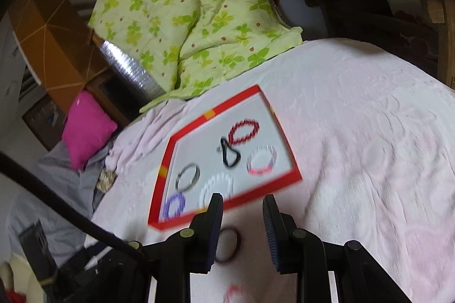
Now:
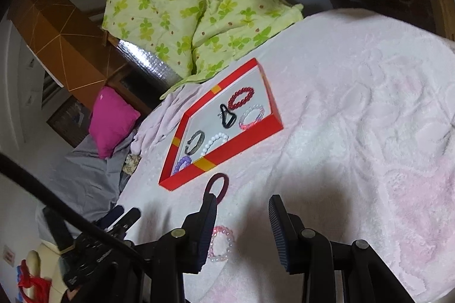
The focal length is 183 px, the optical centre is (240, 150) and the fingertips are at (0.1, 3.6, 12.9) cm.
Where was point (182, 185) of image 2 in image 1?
[176, 228]
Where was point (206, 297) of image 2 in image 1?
out of view
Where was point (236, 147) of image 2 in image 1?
[247, 196]
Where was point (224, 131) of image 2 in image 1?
[227, 171]
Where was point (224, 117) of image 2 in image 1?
[225, 153]
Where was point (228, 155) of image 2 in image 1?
[237, 203]
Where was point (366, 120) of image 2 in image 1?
[390, 182]
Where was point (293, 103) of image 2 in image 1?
[309, 149]
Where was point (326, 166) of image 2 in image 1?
[355, 229]
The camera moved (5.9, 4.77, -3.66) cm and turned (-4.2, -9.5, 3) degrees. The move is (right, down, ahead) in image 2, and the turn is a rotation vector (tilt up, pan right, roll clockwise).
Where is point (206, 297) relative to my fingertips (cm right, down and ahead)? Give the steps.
Same point in image 1: out of view, so can't triangulate
Estimated depth ≈ 16.6 cm
Right of the camera ≈ -4.1 cm
Down from the camera ≈ 17.7 cm
Offset = (right, down, depth) - fingertips = (-4.1, 17.7, 16.6) - (0.1, 3.6, 12.9) = (-4.2, 14.1, 3.7) cm
Would closing now pinch that exact spot? no
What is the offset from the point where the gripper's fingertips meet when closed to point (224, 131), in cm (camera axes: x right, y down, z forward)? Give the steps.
Same point in image 1: (227, 171)
Lens distortion: small
With the camera's turn undone = (227, 171) rotated by (4.2, 9.5, -3) degrees = (258, 157)
Shift in x = 258 - 224 = 34 px
Pixels from centre = 258 - 240 = 18 px
Depth = (focal length · move right - pixels from centre · move ahead) / shift = (183 · 5.9 - 18 · (-3.66)) / 34 = (1079.7 - (-65.88)) / 34 = 1145.58 / 34 = 33.7 cm
Right of the camera ≈ -3.1 cm
Down from the camera ≈ -3.6 cm
Offset = (right, down, depth) - fingertips = (-3.1, -3.6, 33.7) - (0.1, 3.6, 12.9) = (-3.2, -7.2, 20.8) cm
Would closing now pinch that exact spot? no
